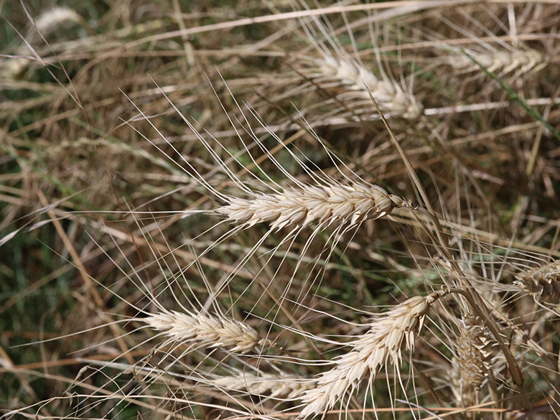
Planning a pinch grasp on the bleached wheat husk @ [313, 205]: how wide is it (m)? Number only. 0.016
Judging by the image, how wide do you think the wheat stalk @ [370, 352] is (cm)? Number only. 1.5
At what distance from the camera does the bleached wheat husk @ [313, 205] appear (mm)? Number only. 333
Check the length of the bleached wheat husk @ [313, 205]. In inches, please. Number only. 3.3
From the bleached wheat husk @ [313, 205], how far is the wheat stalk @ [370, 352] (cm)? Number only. 6.8
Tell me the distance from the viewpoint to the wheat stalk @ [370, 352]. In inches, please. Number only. 13.1
